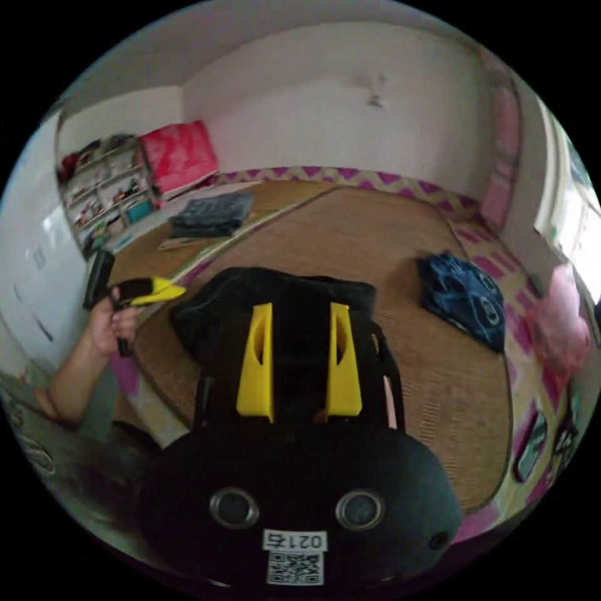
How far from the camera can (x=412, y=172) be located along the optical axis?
1343 millimetres

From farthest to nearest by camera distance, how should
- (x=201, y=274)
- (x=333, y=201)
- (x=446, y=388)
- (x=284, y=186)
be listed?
(x=284, y=186) → (x=333, y=201) → (x=201, y=274) → (x=446, y=388)

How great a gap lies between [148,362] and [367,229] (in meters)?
1.039

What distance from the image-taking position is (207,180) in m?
2.282

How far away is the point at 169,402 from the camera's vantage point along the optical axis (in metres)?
0.288

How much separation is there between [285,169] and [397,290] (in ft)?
7.560

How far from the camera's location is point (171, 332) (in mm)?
414

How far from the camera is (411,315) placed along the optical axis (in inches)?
16.59

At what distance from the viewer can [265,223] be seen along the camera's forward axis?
0.896 meters

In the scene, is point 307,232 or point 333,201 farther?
point 333,201

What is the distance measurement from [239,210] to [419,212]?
4.411 ft

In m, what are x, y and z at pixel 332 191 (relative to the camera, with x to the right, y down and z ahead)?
(0.299, -1.087, 1.457)

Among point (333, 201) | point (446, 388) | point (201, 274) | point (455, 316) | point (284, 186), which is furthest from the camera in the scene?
point (284, 186)

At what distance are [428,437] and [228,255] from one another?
83.6cm

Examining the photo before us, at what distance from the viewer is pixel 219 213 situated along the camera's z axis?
0.718m

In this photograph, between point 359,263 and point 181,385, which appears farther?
point 359,263

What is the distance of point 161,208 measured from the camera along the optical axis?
1903 millimetres

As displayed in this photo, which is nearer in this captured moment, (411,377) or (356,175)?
(411,377)

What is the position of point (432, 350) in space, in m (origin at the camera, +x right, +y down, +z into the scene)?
(0.311, 0.104, 0.343)

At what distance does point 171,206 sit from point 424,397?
9.556 feet

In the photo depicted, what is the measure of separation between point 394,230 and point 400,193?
1274mm

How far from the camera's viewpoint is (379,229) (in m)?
0.831

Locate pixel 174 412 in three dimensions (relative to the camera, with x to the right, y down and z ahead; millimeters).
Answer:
(-267, 224, 276)
